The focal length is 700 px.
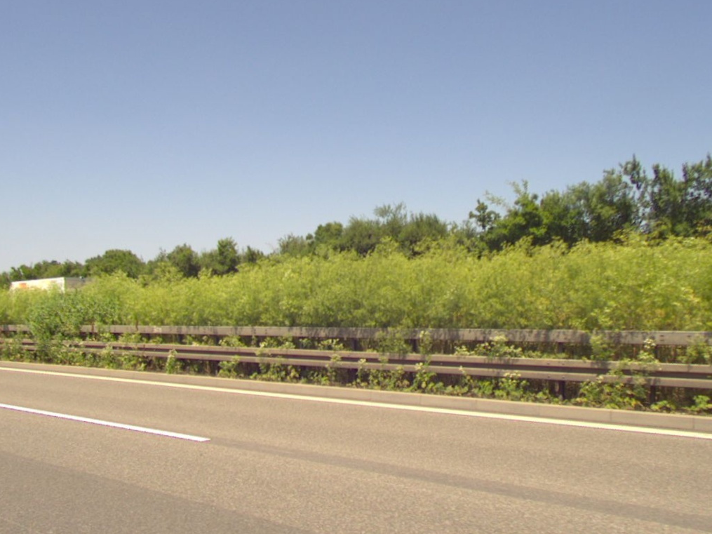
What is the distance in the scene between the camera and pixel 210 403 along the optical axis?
39.2ft

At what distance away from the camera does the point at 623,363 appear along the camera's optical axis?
10.2 meters

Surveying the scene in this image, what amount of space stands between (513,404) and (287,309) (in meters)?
5.31

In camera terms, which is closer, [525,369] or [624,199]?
[525,369]

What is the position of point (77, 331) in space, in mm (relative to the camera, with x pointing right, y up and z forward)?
(-7547, -1688, 18473)

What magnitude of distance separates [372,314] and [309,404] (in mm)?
2182

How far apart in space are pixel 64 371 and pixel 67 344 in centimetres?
116

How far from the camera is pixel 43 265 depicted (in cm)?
7342

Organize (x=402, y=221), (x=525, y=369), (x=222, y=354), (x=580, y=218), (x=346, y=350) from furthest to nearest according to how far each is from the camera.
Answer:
(x=402, y=221)
(x=580, y=218)
(x=222, y=354)
(x=346, y=350)
(x=525, y=369)

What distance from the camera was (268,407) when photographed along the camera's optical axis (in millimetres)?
11158

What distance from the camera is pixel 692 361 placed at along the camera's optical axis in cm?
942

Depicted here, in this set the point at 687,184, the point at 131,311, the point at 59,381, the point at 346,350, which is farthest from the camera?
the point at 687,184

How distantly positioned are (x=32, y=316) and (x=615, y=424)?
16.7m

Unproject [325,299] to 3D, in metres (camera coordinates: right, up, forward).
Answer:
(-0.58, -0.59, 13.06)

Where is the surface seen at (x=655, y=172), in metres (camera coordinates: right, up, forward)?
(14.13, 4.28, 34.44)

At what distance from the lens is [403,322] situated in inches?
486

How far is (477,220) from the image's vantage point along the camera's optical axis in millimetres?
40610

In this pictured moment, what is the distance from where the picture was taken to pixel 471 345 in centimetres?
1178

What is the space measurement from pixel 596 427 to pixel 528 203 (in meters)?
30.1

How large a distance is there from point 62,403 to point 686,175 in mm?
30415

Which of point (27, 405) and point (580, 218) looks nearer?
point (27, 405)

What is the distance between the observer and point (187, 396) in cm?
1292

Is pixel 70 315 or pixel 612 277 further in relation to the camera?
pixel 70 315
